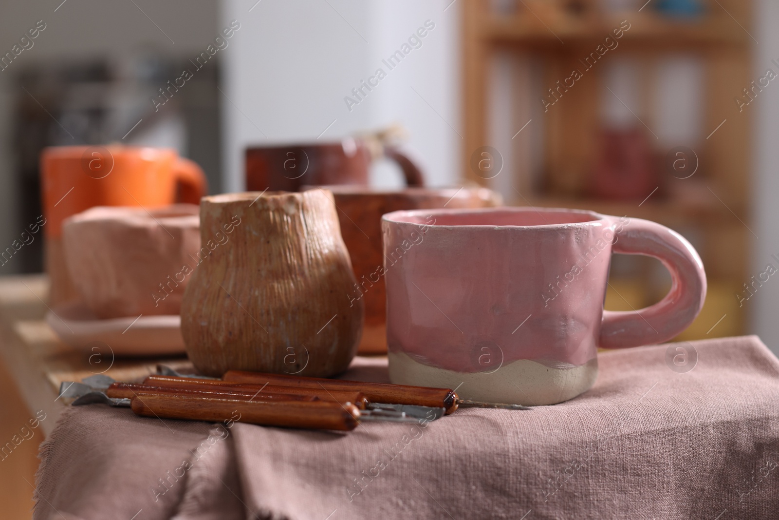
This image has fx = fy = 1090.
I'd like the distance from the camera to the ceramic saucer @ (116, 331).
56.8 cm.

I'd like the distance from the camera to the orange ceramic mug @ (107, 188).
68.6 cm.

I'd like the distance from the camera to the pink ceramic mug @ (522, 298).
46.7 cm.

I'd like the distance from the camera to pixel (564, 423).
45.1 cm.

I'd like the distance from the camera to pixel (204, 284).
51.1 cm.

